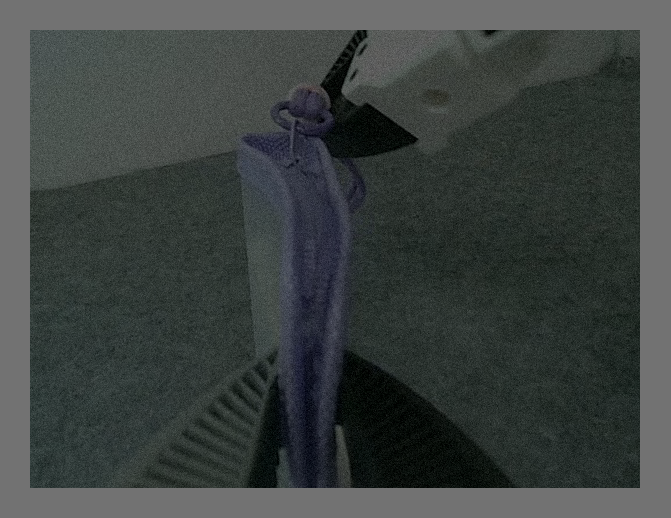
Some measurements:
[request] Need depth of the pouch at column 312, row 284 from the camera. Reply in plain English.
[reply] The camera depth at the pouch at column 312, row 284 is 12cm.
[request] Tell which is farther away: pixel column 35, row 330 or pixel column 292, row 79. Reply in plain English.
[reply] In terms of distance to the camera, between pixel column 35, row 330 and pixel column 292, row 79 the larger belongs to pixel column 292, row 79.
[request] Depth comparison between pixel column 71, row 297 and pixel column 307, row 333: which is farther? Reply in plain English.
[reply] Between pixel column 71, row 297 and pixel column 307, row 333, the one lying at greater depth is pixel column 71, row 297.
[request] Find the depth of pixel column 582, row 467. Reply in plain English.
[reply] Looking through the camera, pixel column 582, row 467 is about 30cm away.
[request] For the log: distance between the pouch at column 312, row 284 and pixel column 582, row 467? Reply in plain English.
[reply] From the pouch at column 312, row 284 to pixel column 582, row 467 it is 26cm.
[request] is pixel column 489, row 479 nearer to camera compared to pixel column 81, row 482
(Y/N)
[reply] Y
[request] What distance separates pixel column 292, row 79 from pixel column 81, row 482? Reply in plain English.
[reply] The vector from pixel column 292, row 79 to pixel column 81, row 482 has a length of 40cm.
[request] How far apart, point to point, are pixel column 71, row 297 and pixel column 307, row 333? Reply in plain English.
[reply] The Euclidean distance from pixel column 71, row 297 to pixel column 307, row 333 measures 34cm.
